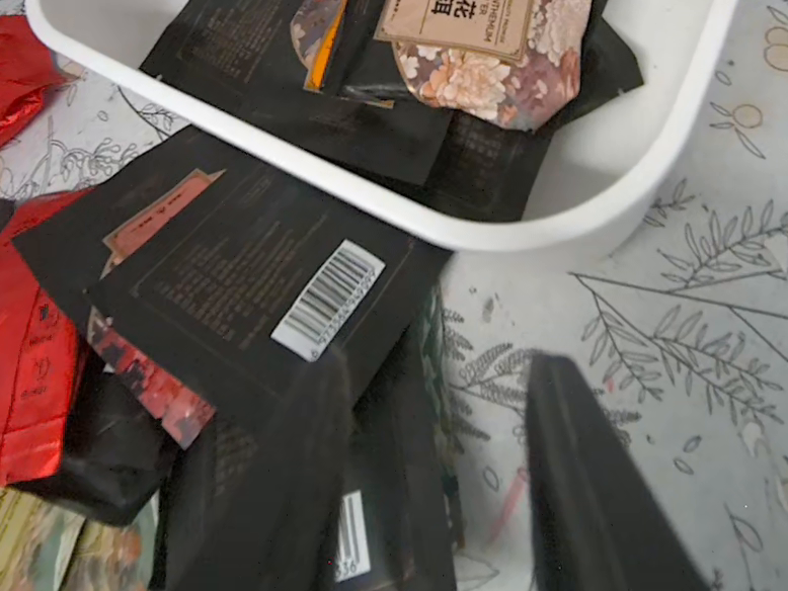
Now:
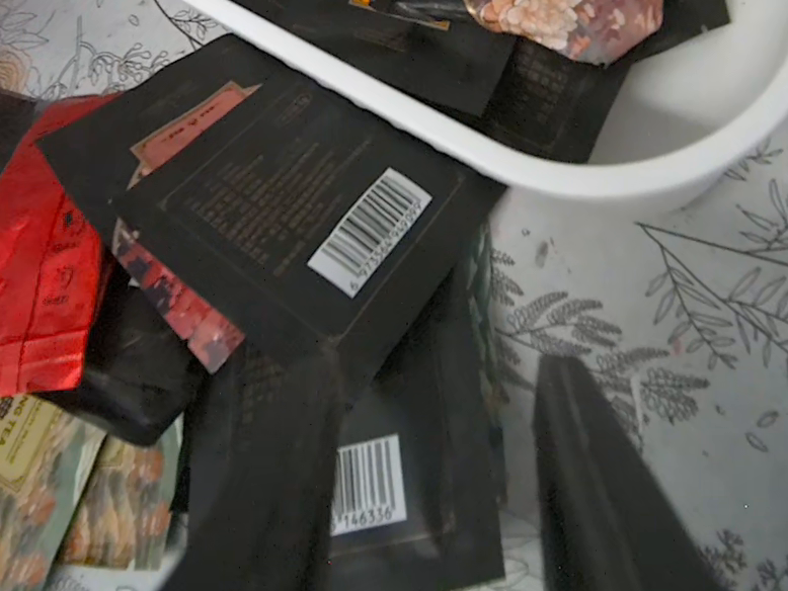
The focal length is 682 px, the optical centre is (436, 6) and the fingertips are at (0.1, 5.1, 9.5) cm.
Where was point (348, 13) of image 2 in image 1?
[303, 98]
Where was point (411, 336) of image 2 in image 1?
[369, 396]
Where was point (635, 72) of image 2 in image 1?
[561, 135]
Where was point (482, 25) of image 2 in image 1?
[422, 102]
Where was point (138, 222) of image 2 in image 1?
[111, 309]
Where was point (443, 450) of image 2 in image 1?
[401, 502]
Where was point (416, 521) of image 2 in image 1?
[379, 571]
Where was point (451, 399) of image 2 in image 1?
[407, 452]
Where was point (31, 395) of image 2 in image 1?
[11, 487]
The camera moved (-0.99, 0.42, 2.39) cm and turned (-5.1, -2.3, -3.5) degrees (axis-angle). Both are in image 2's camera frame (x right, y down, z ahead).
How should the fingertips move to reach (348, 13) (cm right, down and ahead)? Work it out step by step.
In image 1: (303, 98)
Lens distortion: small
Corrected for the turn = (303, 98) rotated by (5.1, 2.3, 3.5) degrees = (329, 29)
Parallax in x = 329 − 348 = -19 px
Pixels from centre = 329 − 436 = -107 px
Depth = (focal length × move right − pixels from centre × move ahead) / parallax = (682 × (-0.99) − (-107) × 2.39) / (-19) = (-675.18 − (-255.73)) / (-19) = -419.45 / (-19) = 22.1 cm
Right of the camera = (x − centre x) × depth / focal length = (348 − 436) × 22.1 / 682 = -2.9 cm
Down from the camera = (y − centre y) × depth / focal length = (13 − 6) × 22.1 / 682 = 0.2 cm
Offset = (right, down, depth) − fingertips = (-2.9, 0.2, 22.1) − (0.1, 5.1, 9.5) = (-3.0, -4.9, 12.6) cm
Between the fingers? no
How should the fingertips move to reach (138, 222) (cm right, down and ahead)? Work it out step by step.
In image 1: (111, 309)
Lens distortion: small
Corrected for the turn = (111, 309) rotated by (5.1, 2.3, 3.5) degrees = (139, 216)
Parallax in y = 216 − 222 = -6 px, too small to triangulate
Depth ≈ 19.0 cm
Right of the camera ≈ -8.3 cm
Down from the camera ≈ 5.6 cm
Offset = (right, down, depth) − fingertips = (-8.3, 5.6, 19.0) − (0.1, 5.1, 9.5) = (-8.4, 0.5, 9.5) cm
Between the fingers? no
